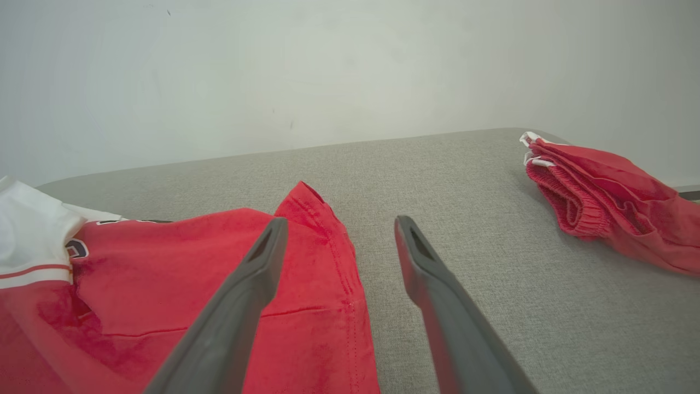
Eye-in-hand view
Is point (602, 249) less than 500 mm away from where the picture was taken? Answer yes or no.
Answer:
Yes
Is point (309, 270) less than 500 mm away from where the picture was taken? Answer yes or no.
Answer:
Yes
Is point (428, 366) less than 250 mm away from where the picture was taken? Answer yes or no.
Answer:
Yes
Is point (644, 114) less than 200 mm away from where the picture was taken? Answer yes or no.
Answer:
No
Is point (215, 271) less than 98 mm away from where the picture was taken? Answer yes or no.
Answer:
No
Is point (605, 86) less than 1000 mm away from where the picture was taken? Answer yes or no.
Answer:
Yes
